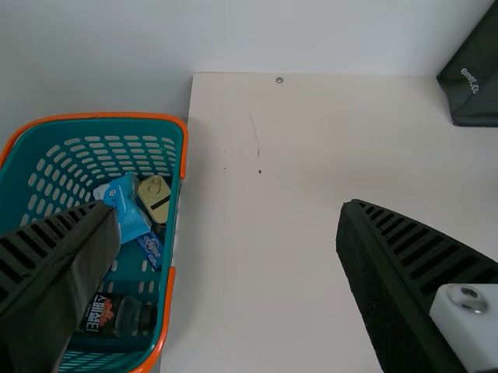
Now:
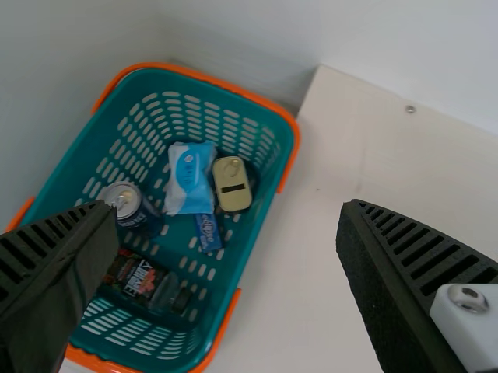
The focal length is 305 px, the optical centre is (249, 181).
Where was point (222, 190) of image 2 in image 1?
[152, 208]
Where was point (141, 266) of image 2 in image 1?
[96, 301]
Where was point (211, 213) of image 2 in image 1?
[149, 231]
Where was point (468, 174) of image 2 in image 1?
[343, 111]
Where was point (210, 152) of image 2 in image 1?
[131, 180]
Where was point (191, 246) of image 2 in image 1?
[143, 270]
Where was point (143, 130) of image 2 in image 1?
[59, 182]
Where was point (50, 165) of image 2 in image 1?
out of view
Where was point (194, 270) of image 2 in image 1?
[153, 289]
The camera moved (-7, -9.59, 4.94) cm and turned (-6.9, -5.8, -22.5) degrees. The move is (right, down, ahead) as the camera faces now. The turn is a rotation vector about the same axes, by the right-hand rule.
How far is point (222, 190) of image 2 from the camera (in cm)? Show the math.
Match in image 1: (152, 208)
Lens distortion: small
Corrected for the turn = (152, 208) rotated by (6.9, 5.8, 22.5) degrees = (188, 140)
Parallax in y = 140 - 190 = -50 px
Pixels from centre = 140 - 181 = -41 px
Depth = (focal length * move down - pixels from centre * move ahead) / parallax = (305 * (-9.59) - (-41) * 4.94) / (-50) = (-2924.95 - (-202.54)) / (-50) = -2722.41 / (-50) = 54.4 cm
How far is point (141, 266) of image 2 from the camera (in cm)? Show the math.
Match in image 1: (96, 301)
Lens distortion: small
Corrected for the turn = (96, 301) rotated by (6.9, 5.8, 22.5) degrees = (111, 201)
Parallax in y = 201 - 266 = -65 px
Pixels from centre = 201 - 181 = 20 px
Depth = (focal length * move down - pixels from centre * move ahead) / parallax = (305 * (-9.59) - 20 * 4.94) / (-65) = (-2924.95 - 98.8) / (-65) = -3023.75 / (-65) = 46.5 cm
